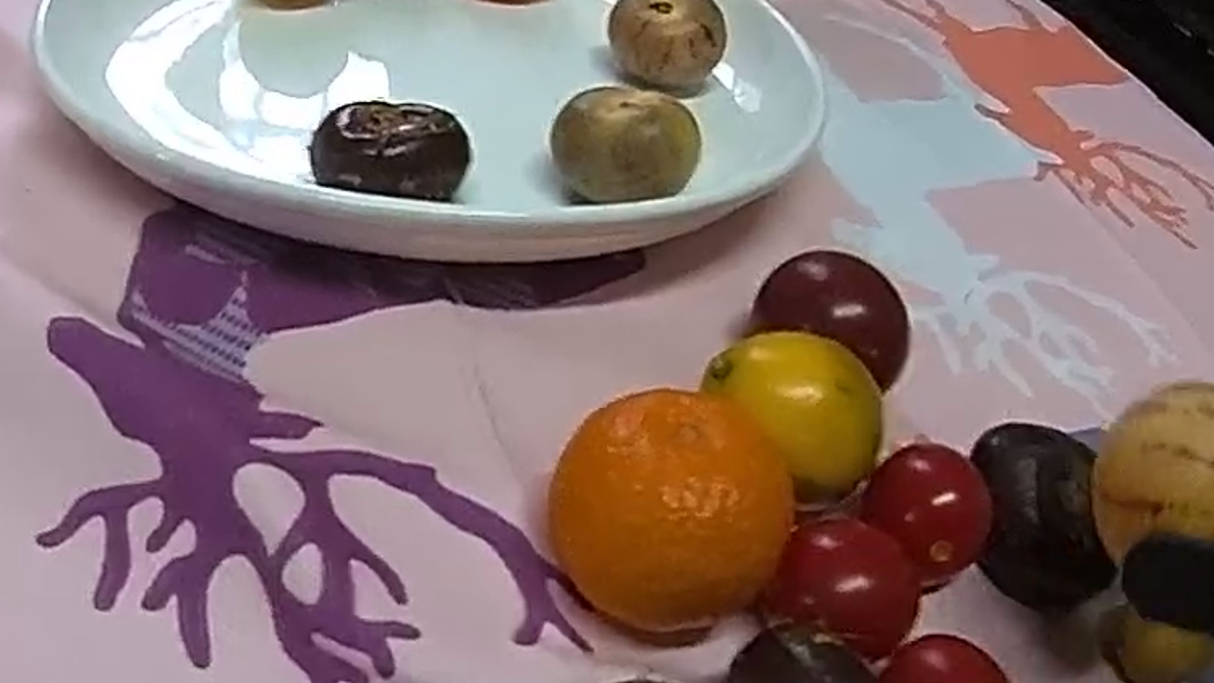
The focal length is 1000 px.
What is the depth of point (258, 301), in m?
0.24
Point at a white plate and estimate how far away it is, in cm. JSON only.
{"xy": [156, 47], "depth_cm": 30.6}
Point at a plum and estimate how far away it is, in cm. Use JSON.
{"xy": [831, 314], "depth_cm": 22.3}
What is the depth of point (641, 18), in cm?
31.3
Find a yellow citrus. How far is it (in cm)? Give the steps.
Pixel: (795, 411)
Edge pixels: (751, 337), (868, 472)
Size in pixels = √((868 - 751)² + (472 - 337)²) = 179 px
True size ≈ 3.8 cm
Depth = focal length · true size / size in pixels = 1000 · 3.8 / 179 = 21.2 cm
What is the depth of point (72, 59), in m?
0.27
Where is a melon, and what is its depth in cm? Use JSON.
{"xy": [1179, 471], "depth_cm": 14.5}
